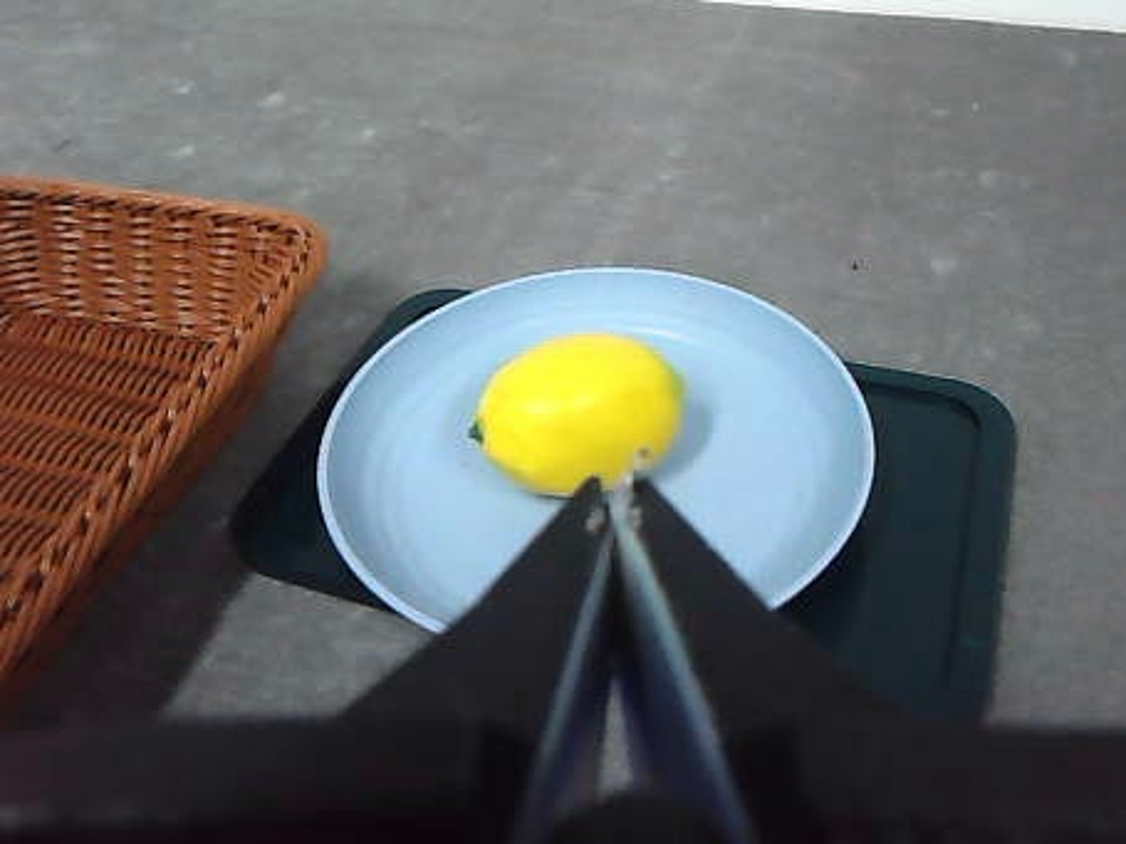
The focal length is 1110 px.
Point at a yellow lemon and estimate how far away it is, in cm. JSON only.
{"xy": [577, 407], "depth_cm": 37.7}
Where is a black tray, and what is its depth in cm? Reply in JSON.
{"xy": [931, 518], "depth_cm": 39.8}
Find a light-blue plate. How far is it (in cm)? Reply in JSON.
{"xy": [795, 417], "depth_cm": 42.5}
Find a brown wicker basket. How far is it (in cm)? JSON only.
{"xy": [25, 367], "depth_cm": 47.6}
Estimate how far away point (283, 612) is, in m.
0.382
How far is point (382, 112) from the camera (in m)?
0.667
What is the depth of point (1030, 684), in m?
0.349
